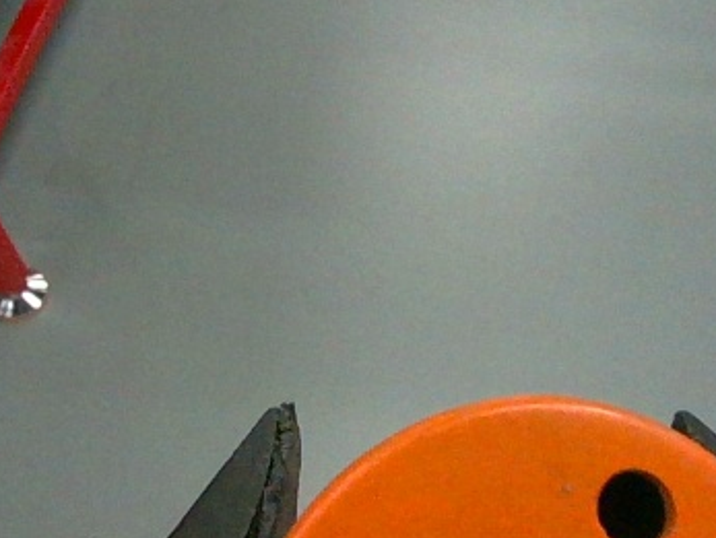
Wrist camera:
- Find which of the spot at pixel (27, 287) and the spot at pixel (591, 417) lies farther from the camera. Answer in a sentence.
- In terms of distance to the camera, between the spot at pixel (27, 287) and the spot at pixel (591, 417) the larger belongs to the spot at pixel (27, 287).
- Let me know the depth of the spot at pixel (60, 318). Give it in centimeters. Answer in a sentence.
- The spot at pixel (60, 318) appears at a camera distance of 115.6 cm.
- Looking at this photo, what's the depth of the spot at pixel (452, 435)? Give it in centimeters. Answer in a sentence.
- The camera sees the spot at pixel (452, 435) at a depth of 6.7 cm.
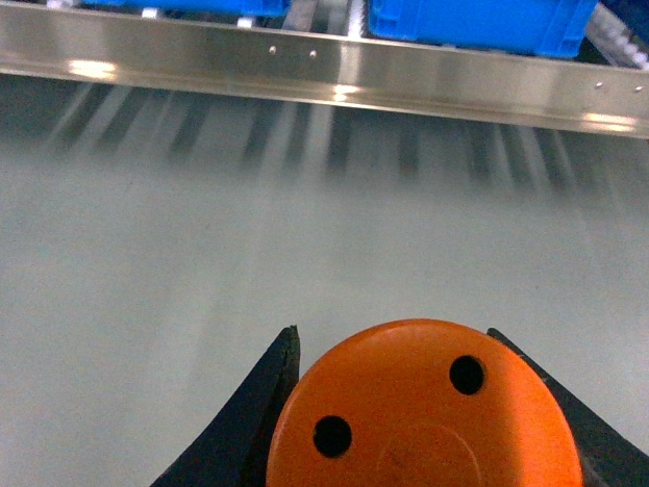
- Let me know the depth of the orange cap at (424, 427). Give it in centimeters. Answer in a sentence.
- The orange cap at (424, 427) appears at a camera distance of 6.1 cm.
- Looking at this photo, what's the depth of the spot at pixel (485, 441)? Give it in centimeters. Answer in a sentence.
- The camera sees the spot at pixel (485, 441) at a depth of 6.1 cm.
